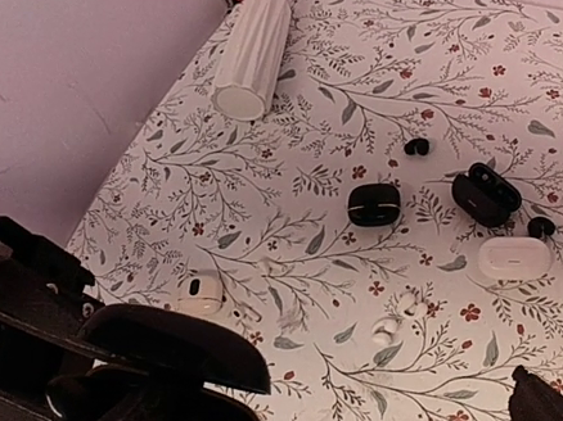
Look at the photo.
Prompt: If a tool sits on the right side of the black earbud at pixel [541, 227] in the camera's view and pushes it sideways, will the black earbud at pixel [541, 227] move away from the gripper?
Response: No

Prompt: If the robot shifts sideways to the camera's right, does it go away from or toward the black earbud at pixel [541, 227]?
Response: Toward

